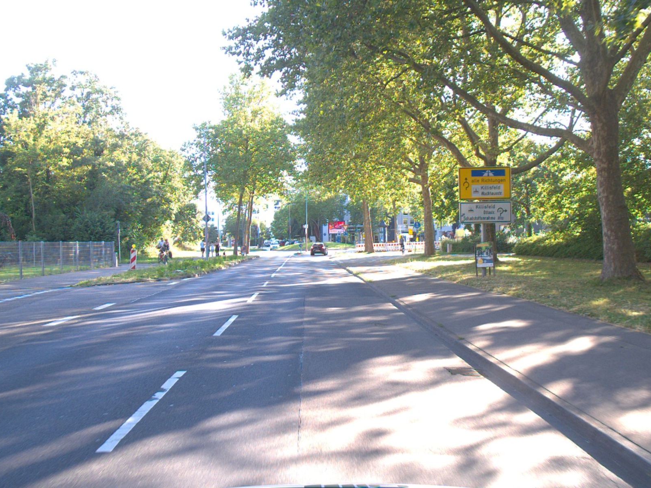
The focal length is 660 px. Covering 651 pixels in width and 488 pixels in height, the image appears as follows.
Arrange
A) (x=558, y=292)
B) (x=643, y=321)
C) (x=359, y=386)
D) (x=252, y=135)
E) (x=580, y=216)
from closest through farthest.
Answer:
(x=359, y=386) → (x=643, y=321) → (x=558, y=292) → (x=580, y=216) → (x=252, y=135)

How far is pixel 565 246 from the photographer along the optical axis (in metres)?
40.4

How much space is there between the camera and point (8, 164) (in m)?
58.5

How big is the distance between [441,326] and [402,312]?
316 centimetres

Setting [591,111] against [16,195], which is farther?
[16,195]

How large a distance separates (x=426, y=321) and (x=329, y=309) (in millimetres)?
2691

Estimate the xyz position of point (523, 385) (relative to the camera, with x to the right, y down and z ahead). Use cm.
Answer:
(215, 146, 715)

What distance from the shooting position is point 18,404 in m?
6.13

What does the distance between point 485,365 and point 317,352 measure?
2242 millimetres

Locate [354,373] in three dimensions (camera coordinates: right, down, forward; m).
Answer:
(0.35, 1.46, 7.78)

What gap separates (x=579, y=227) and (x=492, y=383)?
3634 cm

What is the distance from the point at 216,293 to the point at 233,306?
461 cm

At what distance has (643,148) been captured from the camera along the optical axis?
3882cm

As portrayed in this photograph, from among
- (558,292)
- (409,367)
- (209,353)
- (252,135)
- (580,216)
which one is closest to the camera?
(409,367)

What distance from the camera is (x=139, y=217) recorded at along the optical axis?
211ft

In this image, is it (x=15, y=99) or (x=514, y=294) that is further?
(x=15, y=99)

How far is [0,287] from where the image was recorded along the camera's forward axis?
23622mm

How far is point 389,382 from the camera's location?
7.28m

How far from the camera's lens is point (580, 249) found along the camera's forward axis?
3809 cm

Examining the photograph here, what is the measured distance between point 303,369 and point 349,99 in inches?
755

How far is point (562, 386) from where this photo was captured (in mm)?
6638

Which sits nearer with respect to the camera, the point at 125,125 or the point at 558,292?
the point at 558,292

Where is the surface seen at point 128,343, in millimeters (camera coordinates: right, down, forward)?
(-2981, 1437, 9951)
